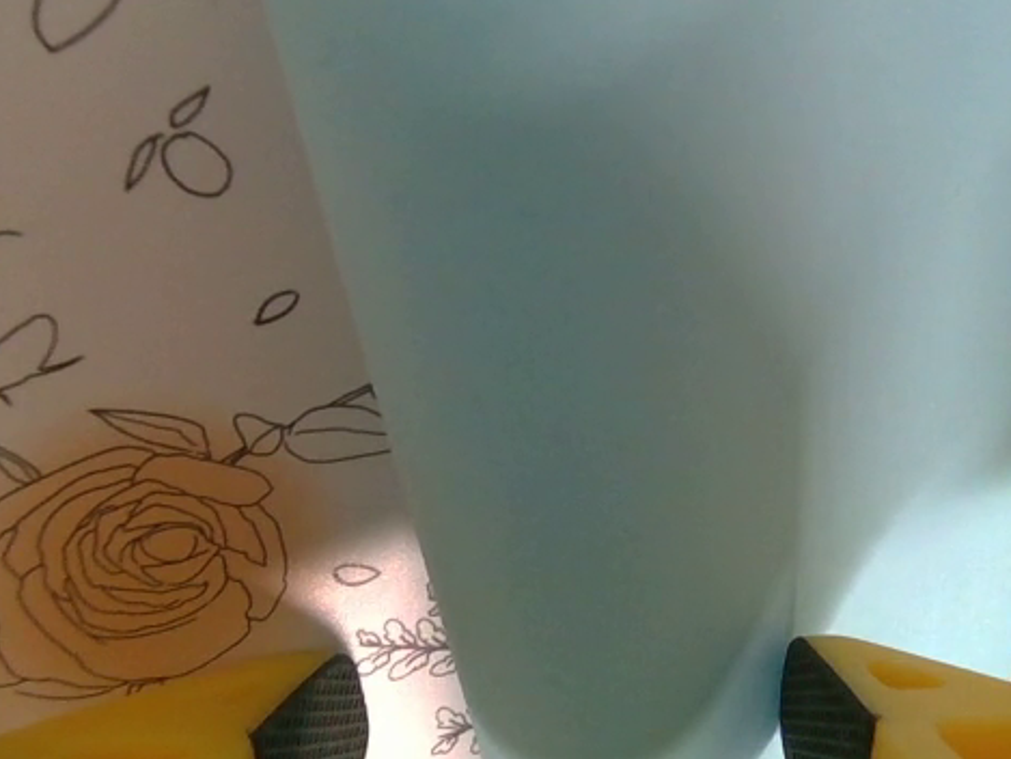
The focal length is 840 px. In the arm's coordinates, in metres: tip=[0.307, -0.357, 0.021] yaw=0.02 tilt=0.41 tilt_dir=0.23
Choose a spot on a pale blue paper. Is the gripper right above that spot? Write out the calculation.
Pale blue paper: at (686, 139)
Going straight down, the gripper lands at: (550, 653)
Gap right in the picture ≈ 0.014 m
Gap up in the picture ≈ 0.058 m
Picture right, in the arm's axes = (cos(yaw), sin(yaw)) = (cos(0.02), sin(0.02)) = (1.000, 0.020)
Picture up, in the arm's axes = (-sin(yaw), cos(yaw)) = (-0.020, 1.000)
Move = gap right × picture right + gap up × picture up = 0.014 × (1.000, 0.020) + 0.058 × (-0.020, 1.000) = (0.013, 0.058) m
Target = tip + move = (0.307, -0.357) + (0.013, 0.058) = (0.320, -0.299) m
Length of the move = √(0.013² + 0.058²) = 0.059 m
Lined up (within 0.02 m)? 0.059 ≥ 0.02, so no
